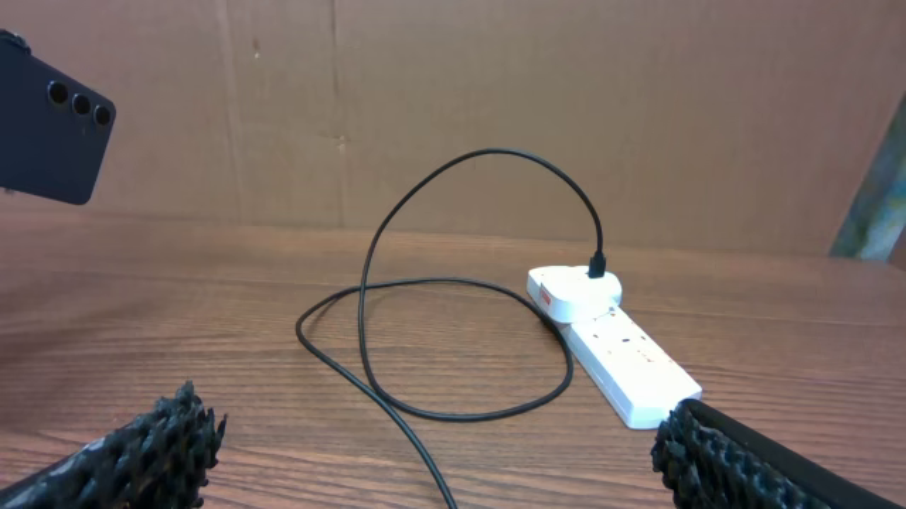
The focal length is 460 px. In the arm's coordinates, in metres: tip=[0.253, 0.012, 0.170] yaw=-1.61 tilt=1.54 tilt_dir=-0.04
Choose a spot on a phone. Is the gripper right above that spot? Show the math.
Phone: pixel (58, 118)
Going straight down, the gripper lands: below the picture
Gap right in the picture ≈ -0.236 m
Gap up in the picture ≈ 0.209 m
Picture right, in the arm's axes = (cos(yaw), sin(yaw)) = (cos(-1.61), sin(-1.61)) = (-0.039, -0.999)
Picture up, in the arm's axes = (-sin(yaw), cos(yaw)) = (0.999, -0.039)
Move = gap right · picture right + gap up · picture up = -0.236 · (-0.039, -0.999) + 0.209 · (0.999, -0.039) = (0.218, 0.228) m
Goal = tip + move = (0.253, 0.012) + (0.218, 0.228) = (0.471, 0.240) m
Distance to move = √(0.218² + 0.228²) = 0.315 m
Lined up (within 0.02 m)? 0.315 ≥ 0.02, so no
